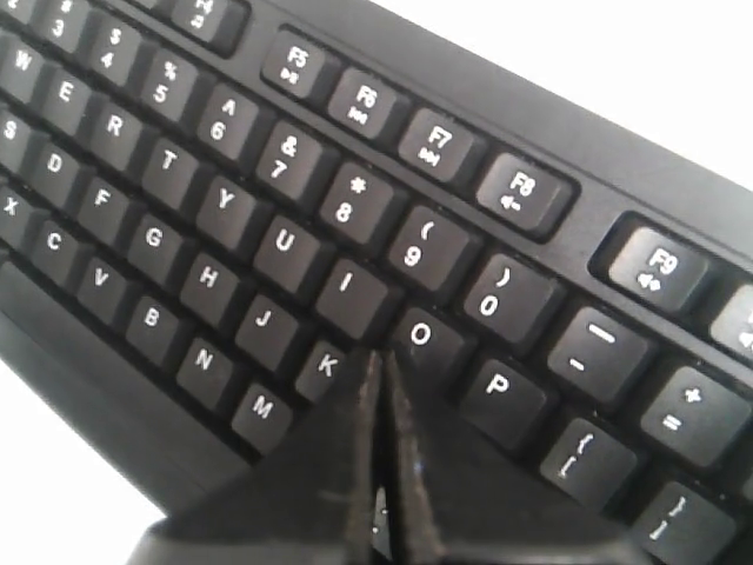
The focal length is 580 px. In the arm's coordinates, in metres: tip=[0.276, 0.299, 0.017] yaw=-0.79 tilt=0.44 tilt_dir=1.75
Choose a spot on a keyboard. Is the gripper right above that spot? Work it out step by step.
Keyboard: at (254, 188)
Where the gripper would land: (395, 408)
Error right in the picture ≈ -0.038 m
Error up in the picture ≈ 0.047 m
Picture right, in the arm's axes = (cos(yaw), sin(yaw)) = (cos(-0.79), sin(-0.79)) = (0.704, -0.710)
Picture up, in the arm's axes = (-sin(yaw), cos(yaw)) = (0.710, 0.704)
Move = error right × picture right + error up × picture up = -0.038 × (0.704, -0.710) + 0.047 × (0.710, 0.704) = (0.007, 0.060) m
Target = tip + move = (0.276, 0.299) + (0.007, 0.060) = (0.283, 0.359) m
Distance to move = √(0.007² + 0.060²) = 0.060 m
Lined up (within 0.02 m)? 0.060 ≥ 0.02, so no
